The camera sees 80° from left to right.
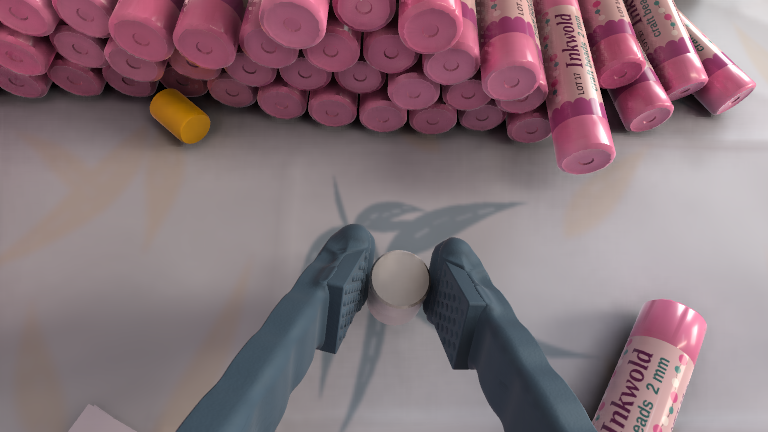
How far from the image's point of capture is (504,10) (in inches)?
8.24

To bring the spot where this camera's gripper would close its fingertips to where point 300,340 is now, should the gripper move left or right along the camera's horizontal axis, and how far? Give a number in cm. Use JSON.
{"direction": "left", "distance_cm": 2.7}

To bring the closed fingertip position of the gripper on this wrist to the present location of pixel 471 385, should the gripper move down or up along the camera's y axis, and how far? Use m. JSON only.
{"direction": "down", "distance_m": 0.053}

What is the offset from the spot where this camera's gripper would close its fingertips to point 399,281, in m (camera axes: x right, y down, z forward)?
(0.000, 0.003, -0.012)

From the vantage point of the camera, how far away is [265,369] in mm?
100

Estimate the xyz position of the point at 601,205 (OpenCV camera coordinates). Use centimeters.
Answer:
(11.9, -0.6, 24.8)

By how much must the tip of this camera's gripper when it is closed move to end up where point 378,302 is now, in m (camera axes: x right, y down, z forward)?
(-0.008, 0.010, -0.012)

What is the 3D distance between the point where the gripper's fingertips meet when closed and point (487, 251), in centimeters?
7.1

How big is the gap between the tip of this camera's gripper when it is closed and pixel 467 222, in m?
0.07

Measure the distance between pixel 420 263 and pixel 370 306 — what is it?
0.03 m

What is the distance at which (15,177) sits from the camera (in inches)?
8.86

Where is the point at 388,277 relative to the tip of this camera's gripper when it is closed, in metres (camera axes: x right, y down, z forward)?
(-0.004, 0.001, -0.012)

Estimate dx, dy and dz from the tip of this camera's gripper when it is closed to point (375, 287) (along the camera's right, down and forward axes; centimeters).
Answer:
(-0.9, 0.5, -1.4)

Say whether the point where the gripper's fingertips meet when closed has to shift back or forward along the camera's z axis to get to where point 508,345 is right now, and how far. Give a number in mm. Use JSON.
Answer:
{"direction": "back", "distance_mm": 54}

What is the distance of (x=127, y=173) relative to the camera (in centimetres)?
23.2

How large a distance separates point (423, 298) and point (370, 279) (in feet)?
0.07

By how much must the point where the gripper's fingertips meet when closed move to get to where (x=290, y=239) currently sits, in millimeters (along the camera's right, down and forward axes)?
(-52, -9, 47)

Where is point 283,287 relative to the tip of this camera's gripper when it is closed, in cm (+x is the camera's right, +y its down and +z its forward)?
(-5.3, 1.2, 3.6)

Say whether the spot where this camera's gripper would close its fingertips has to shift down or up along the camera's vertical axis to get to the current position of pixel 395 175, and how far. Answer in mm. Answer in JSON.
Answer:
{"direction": "up", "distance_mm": 43}

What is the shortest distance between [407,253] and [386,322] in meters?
0.03
